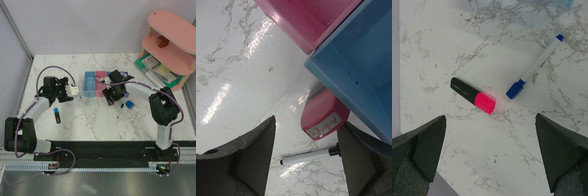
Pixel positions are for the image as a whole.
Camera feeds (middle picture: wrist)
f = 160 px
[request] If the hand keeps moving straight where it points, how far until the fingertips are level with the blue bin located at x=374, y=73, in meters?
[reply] 0.029m.
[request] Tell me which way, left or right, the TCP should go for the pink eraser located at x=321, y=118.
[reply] Right.
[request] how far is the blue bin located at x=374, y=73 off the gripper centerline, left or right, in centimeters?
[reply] Right 6.3cm.
